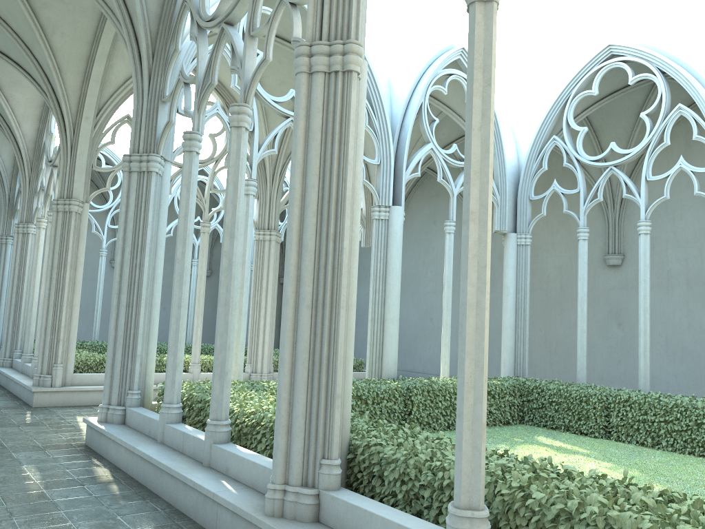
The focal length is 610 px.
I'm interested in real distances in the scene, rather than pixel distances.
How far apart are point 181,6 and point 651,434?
9733 mm

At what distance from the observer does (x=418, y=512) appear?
438cm

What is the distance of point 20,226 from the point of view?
15.9m

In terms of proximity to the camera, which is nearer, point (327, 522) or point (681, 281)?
point (327, 522)

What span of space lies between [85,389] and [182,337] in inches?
238

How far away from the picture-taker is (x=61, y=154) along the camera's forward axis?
489 inches

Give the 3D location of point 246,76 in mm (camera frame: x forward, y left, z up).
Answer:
(6515, 1135, 2002)

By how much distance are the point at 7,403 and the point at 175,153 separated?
662 centimetres

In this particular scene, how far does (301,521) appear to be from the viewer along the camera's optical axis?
14.7 feet

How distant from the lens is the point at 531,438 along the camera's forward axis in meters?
10.3

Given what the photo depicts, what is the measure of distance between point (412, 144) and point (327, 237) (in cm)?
1257

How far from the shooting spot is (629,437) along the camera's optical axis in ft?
33.8

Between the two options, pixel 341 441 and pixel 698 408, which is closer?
pixel 341 441

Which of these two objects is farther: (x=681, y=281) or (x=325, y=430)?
(x=681, y=281)

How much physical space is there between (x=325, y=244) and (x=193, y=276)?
19.0 meters

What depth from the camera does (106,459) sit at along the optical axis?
7.62 meters

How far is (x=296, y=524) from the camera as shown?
4409mm

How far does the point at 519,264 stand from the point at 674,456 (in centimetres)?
532

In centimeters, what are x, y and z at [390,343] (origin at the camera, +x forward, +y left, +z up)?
(1103, -69, -142)

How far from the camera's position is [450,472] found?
4.04 meters

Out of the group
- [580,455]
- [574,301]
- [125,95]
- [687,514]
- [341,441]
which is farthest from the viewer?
[574,301]

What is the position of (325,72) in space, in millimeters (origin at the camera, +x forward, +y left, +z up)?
(4923, 214, 1546)

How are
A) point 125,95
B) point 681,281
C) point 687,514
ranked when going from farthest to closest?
point 681,281 → point 125,95 → point 687,514
